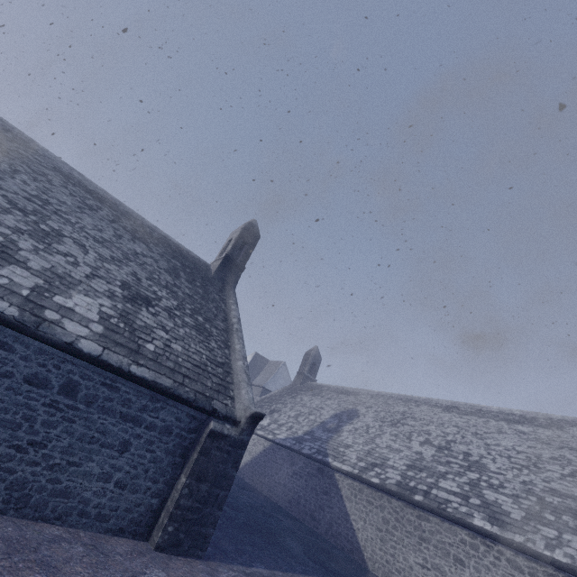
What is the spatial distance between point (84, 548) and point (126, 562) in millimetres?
782

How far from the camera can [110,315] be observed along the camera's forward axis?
24.0 ft

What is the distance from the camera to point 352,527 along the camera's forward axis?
12656 millimetres

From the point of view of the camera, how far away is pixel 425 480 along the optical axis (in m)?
12.3

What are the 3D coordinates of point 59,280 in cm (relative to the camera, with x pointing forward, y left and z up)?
(695, 551, 18)

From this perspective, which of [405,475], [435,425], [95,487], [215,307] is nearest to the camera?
[95,487]

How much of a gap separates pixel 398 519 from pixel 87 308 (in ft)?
44.6

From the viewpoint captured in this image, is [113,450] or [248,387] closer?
[113,450]

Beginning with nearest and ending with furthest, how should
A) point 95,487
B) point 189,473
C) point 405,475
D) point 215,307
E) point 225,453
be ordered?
point 95,487, point 189,473, point 225,453, point 215,307, point 405,475

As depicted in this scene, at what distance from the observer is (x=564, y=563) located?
7.98m

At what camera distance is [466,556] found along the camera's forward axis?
9.60 metres

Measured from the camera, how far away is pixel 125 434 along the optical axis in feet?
20.8

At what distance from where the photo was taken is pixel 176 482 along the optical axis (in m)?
6.76

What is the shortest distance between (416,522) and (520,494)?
3900mm

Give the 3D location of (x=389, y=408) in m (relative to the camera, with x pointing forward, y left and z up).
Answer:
(19.92, -6.94, -8.31)

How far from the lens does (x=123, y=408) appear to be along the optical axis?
6.38 metres

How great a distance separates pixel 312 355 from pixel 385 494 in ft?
60.6

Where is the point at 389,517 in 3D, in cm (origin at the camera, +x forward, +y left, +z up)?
(1187, -413, -944)

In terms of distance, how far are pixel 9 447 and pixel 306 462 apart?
47.5ft

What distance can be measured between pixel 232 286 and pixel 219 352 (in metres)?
5.47

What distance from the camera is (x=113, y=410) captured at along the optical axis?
247 inches

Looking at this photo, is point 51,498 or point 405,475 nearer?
point 51,498

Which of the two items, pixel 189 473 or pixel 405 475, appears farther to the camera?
pixel 405 475
